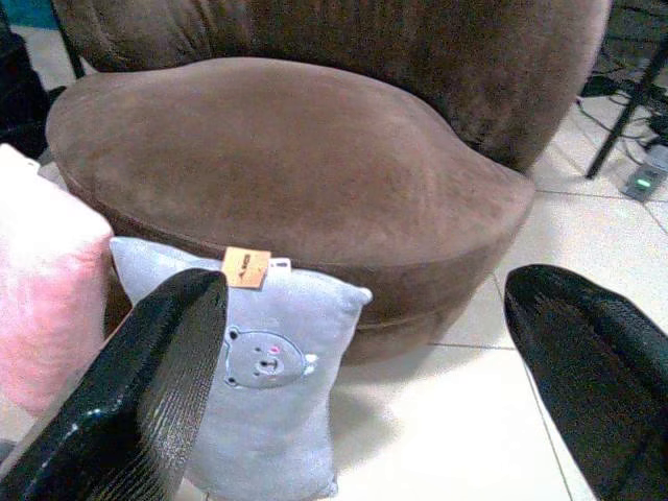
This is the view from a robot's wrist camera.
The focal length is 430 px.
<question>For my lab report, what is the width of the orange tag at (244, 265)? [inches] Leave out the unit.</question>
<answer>1.9</answer>
